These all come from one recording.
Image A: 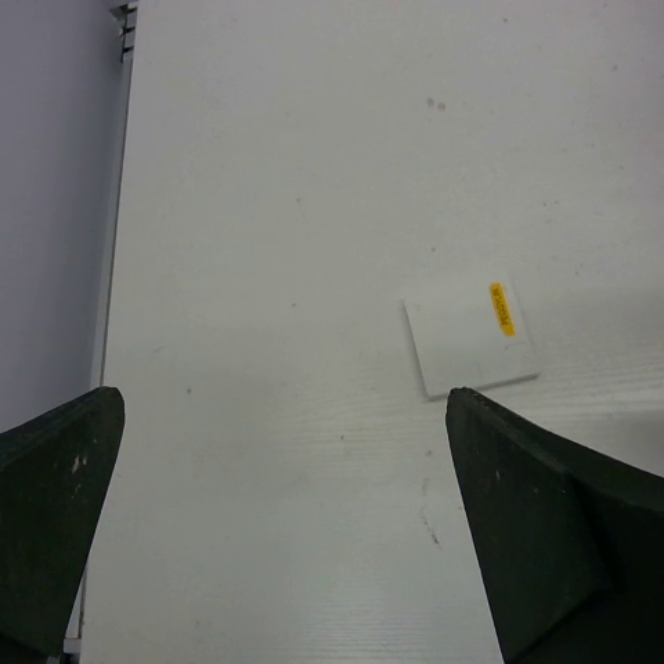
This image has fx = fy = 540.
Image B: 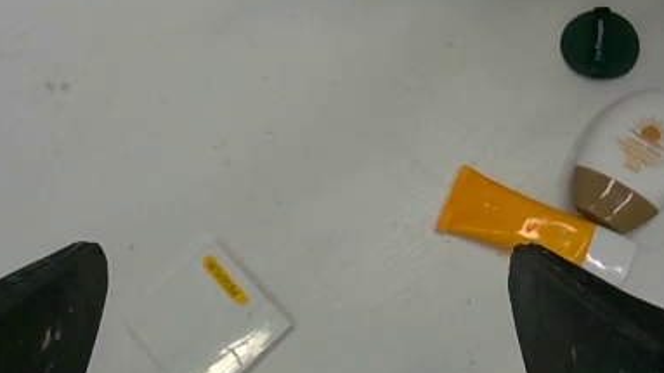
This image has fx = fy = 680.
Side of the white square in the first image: right.
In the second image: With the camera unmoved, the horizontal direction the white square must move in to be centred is right.
